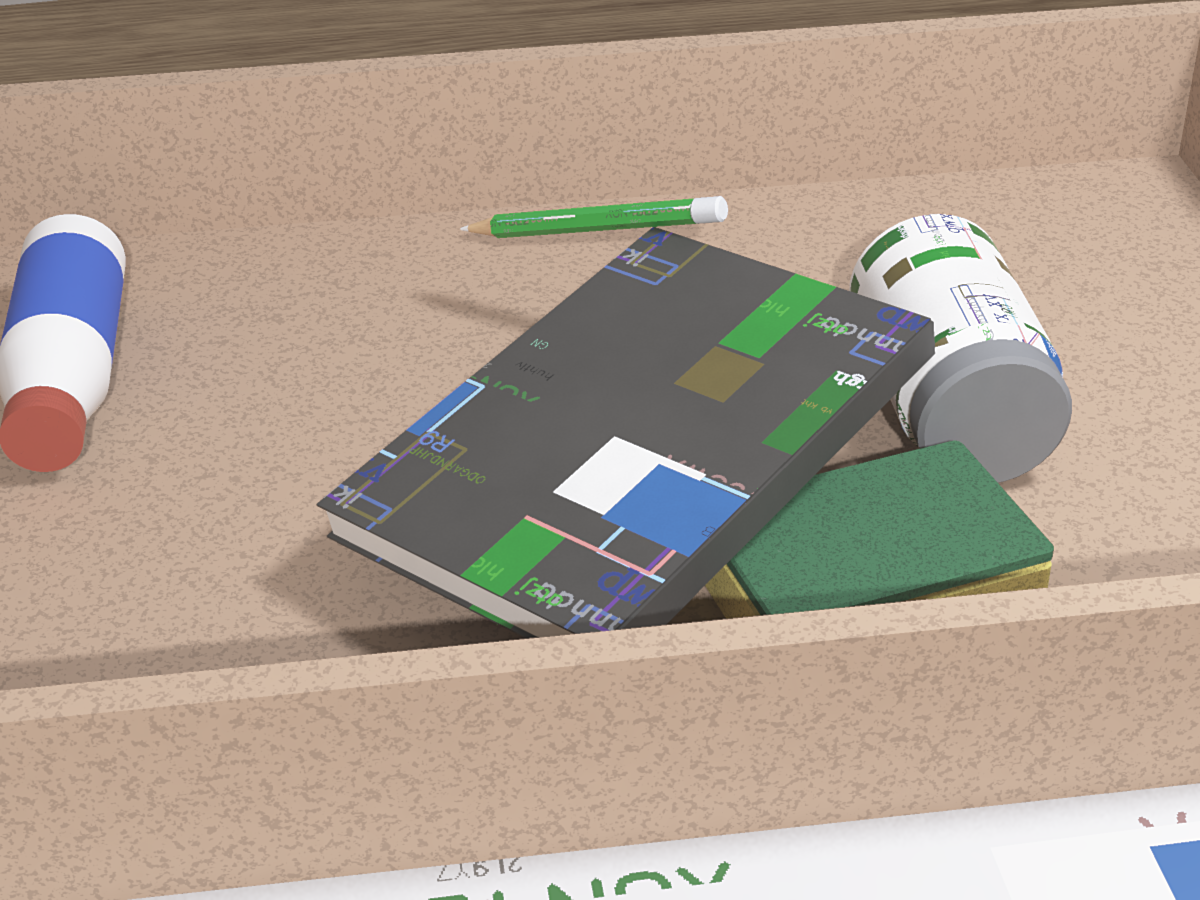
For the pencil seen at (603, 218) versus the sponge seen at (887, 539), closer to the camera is the sponge.
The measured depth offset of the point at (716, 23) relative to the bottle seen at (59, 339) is 84.6 inches.
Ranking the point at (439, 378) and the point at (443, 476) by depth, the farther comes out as the point at (439, 378).
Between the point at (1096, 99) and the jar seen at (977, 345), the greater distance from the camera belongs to the point at (1096, 99).
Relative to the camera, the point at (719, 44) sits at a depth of 33.6 inches.
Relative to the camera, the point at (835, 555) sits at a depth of 25.0 inches.
